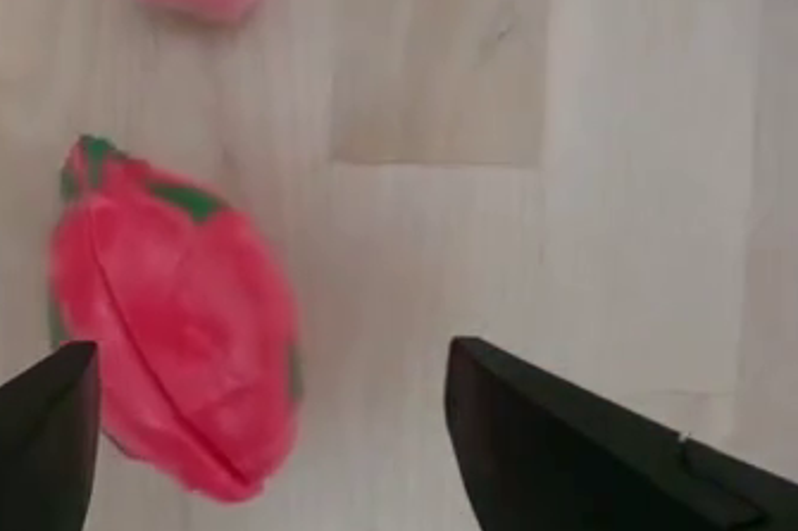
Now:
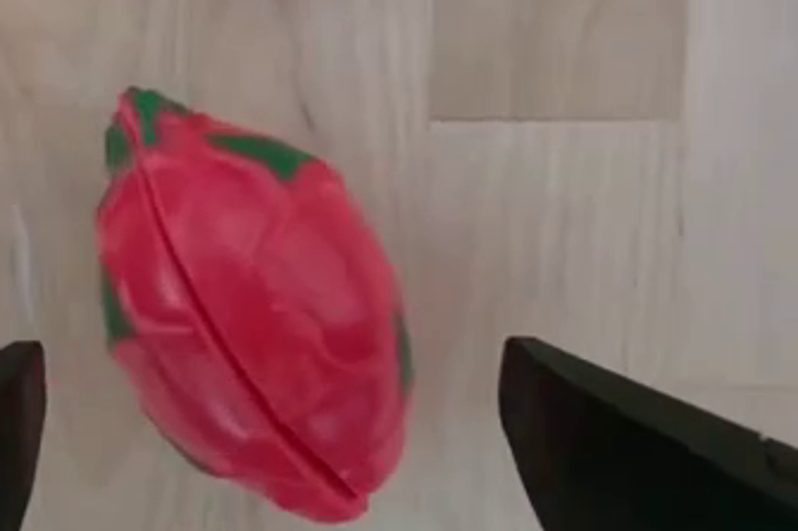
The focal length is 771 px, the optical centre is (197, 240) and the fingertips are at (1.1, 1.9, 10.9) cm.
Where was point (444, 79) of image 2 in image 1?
[342, 128]
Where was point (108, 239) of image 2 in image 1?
[55, 263]
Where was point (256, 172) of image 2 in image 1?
[177, 216]
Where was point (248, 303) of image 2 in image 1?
[165, 322]
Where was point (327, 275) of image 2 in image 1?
[230, 301]
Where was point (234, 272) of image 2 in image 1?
[155, 296]
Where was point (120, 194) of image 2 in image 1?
[67, 227]
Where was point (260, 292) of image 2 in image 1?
[175, 313]
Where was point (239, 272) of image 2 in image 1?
[159, 297]
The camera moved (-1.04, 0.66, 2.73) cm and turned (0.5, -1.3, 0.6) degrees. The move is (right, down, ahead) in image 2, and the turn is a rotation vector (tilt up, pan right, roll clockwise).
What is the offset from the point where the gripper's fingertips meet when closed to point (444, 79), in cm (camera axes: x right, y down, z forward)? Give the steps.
Match in image 1: (342, 128)
Lens distortion: small
Without the rotation = (342, 128) rotated by (-0.5, 1.3, -0.6) degrees = (359, 133)
Disparity in x = 359 - 444 = -85 px
Pixels from centre = 359 - 197 = 162 px
Depth = (focal length * move right - pixels from centre * move ahead) / disparity = (771 * (-1.04) - 162 * 2.73) / (-85) = (-801.84 - 442.26) / (-85) = -1244.1 / (-85) = 14.6 cm
Right of the camera = (x - centre x) * depth / focal length = (444 - 197) * 14.6 / 771 = 4.7 cm
Down from the camera = (y - centre y) * depth / focal length = (79 - 240) * 14.6 / 771 = -3.0 cm
From the fingertips = (right, down, depth) - fingertips = (4.7, -3.0, 14.6) - (1.1, 1.9, 10.9) = (3.6, -4.9, 3.7) cm
Is that point where the fingertips would close? no
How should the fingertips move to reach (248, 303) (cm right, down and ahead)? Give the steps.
Match in image 1: (165, 322)
Lens distortion: small
Without the rotation = (165, 322) rotated by (-0.5, 1.3, -0.6) degrees = (183, 329)
Disparity in x = 183 - 248 = -65 px
Pixels from centre = 183 - 197 = -14 px
Depth = (focal length * move right - pixels from centre * move ahead) / disparity = (771 * (-1.04) - (-14) * 2.73) / (-65) = (-801.84 - (-38.22)) / (-65) = -763.62 / (-65) = 11.7 cm
Right of the camera = (x - centre x) * depth / focal length = (248 - 197) * 11.7 / 771 = 0.8 cm
Down from the camera = (y - centre y) * depth / focal length = (303 - 240) * 11.7 / 771 = 1.0 cm
From the fingertips = (right, down, depth) - fingertips = (0.8, 1.0, 11.7) - (1.1, 1.9, 10.9) = (-0.3, -0.9, 0.8) cm
Is that point where the fingertips would close? maybe
